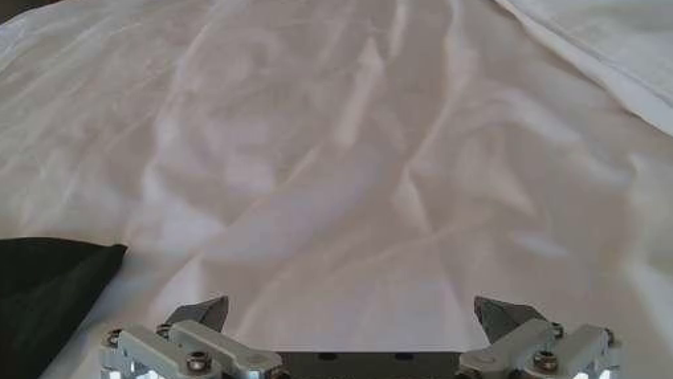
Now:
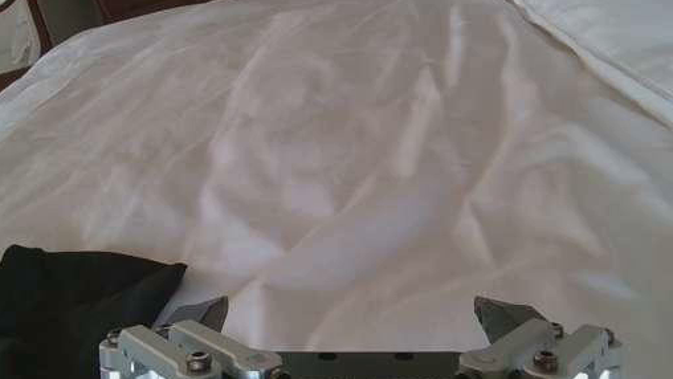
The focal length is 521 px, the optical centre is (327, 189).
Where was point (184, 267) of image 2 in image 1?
[124, 248]
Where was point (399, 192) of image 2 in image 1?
[340, 163]
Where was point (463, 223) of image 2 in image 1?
[402, 190]
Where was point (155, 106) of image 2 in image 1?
[97, 86]
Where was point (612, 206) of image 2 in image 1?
[546, 167]
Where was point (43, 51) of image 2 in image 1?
out of view
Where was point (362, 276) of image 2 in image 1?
[301, 248]
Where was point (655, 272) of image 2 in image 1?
[584, 229]
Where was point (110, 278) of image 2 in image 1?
[48, 264]
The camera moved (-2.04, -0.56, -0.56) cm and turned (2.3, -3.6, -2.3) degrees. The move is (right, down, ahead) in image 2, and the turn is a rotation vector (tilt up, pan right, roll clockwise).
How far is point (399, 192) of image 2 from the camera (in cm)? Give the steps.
Match in image 1: (340, 163)
Lens distortion: small
Corrected for the turn = (340, 163) rotated by (-2.3, 3.6, 2.3) degrees = (373, 185)
Shift in x = 373 - 399 = -26 px
Pixels from centre = 373 - 327 = 46 px
Depth = (focal length * move right - pixels from centre * move ahead) / shift = (521 * (-2.04) - 46 * (-0.56)) / (-26) = (-1062.84 - (-25.76)) / (-26) = -1037.08 / (-26) = 39.9 cm
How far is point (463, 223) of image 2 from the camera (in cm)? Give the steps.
Match in image 1: (402, 190)
Lens distortion: small
Corrected for the turn = (402, 190) rotated by (-2.3, 3.6, 2.3) degrees = (435, 215)
Shift in x = 435 - 463 = -28 px
Pixels from centre = 435 - 327 = 108 px
Depth = (focal length * move right - pixels from centre * move ahead) / shift = (521 * (-2.04) - 108 * (-0.56)) / (-28) = (-1062.84 - (-60.48)) / (-28) = -1002.36 / (-28) = 35.8 cm
